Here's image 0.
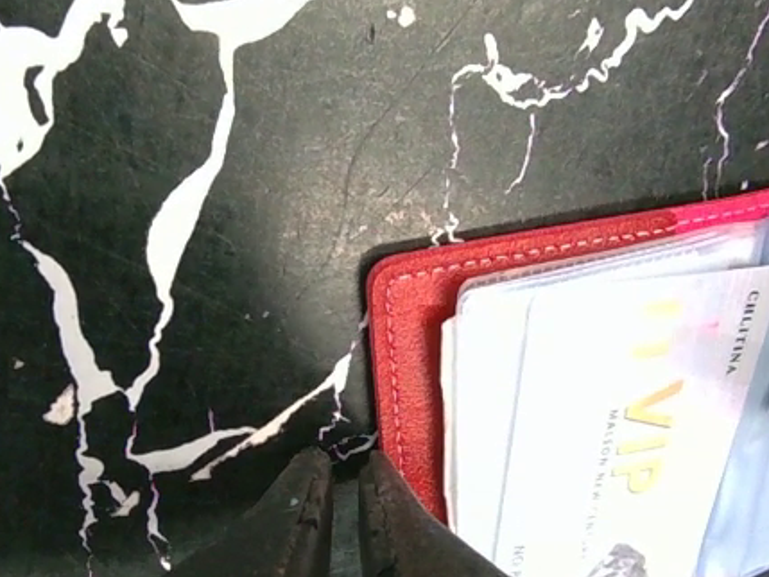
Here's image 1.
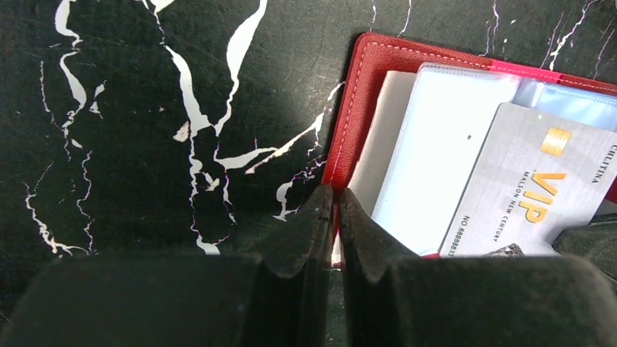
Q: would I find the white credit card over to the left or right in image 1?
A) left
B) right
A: B
